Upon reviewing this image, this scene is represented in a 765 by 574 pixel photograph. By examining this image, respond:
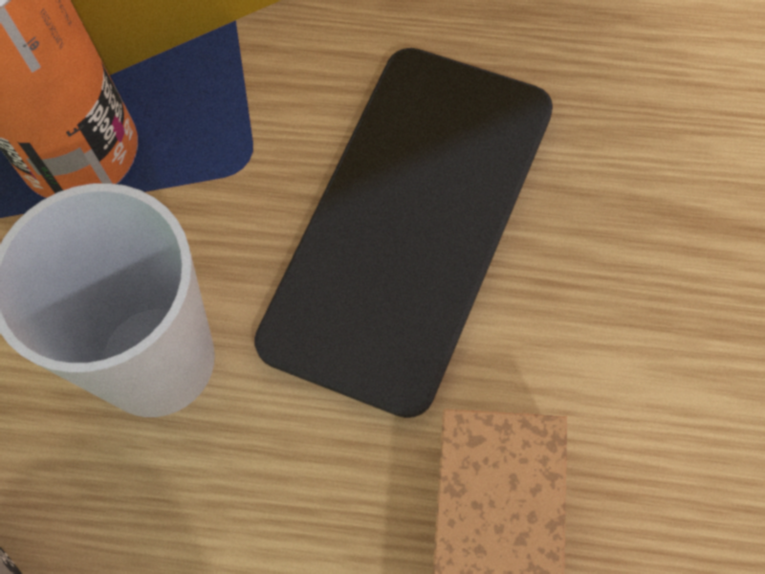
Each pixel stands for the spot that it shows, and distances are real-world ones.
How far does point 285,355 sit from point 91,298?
7.8cm

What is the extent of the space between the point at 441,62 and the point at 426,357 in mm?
136

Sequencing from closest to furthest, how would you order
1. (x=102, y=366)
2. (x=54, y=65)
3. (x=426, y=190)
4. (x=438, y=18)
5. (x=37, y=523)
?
1. (x=102, y=366)
2. (x=54, y=65)
3. (x=37, y=523)
4. (x=426, y=190)
5. (x=438, y=18)

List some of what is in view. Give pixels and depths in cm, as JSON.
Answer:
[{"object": "phone", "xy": [404, 232], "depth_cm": 45.3}]

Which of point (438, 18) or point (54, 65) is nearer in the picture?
point (54, 65)

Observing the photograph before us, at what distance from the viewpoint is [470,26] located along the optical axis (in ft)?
1.640

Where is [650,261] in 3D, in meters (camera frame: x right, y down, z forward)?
(0.109, -0.010, 0.451)

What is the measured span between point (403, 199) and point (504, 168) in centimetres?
4.4

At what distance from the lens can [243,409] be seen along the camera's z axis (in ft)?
1.435

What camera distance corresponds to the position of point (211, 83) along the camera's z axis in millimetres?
496

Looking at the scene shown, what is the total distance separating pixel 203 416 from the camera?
0.437 m

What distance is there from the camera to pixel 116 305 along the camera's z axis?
440 mm

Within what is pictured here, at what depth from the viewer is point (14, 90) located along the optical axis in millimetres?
394

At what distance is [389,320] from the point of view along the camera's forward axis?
1.440 feet

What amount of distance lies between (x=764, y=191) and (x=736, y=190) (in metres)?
0.011

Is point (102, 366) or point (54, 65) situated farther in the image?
point (54, 65)

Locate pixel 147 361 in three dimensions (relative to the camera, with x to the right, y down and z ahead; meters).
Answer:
(-0.077, 0.024, 0.366)

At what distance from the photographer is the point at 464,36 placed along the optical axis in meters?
0.498
